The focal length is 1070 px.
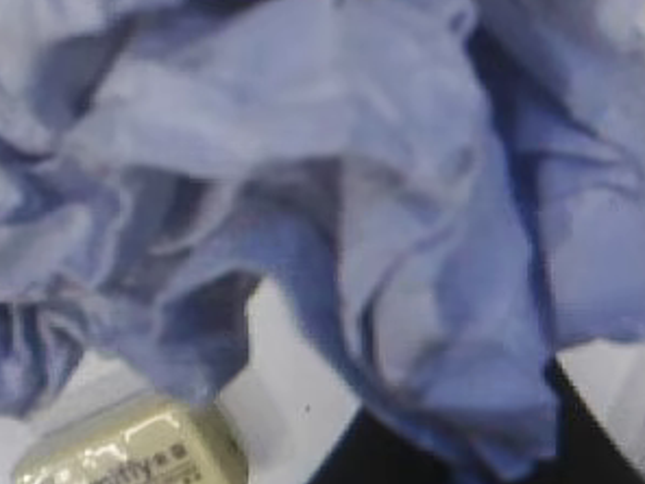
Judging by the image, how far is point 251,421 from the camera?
194 millimetres

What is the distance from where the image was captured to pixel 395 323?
0.280ft

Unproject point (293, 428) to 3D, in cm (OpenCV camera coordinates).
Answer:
(-0.5, 3.2, 19.4)

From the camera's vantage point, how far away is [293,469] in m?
0.20

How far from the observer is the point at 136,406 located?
18.8cm

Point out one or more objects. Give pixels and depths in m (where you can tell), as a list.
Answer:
- eraser [131,480]: 0.187 m
- crumpled bluish waste paper [295,153]

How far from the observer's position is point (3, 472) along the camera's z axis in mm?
204

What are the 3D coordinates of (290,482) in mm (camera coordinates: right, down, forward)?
(-5, 42, 198)

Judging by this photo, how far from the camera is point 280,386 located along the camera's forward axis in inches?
7.54

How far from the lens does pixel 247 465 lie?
19.7cm

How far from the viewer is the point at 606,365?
182 millimetres
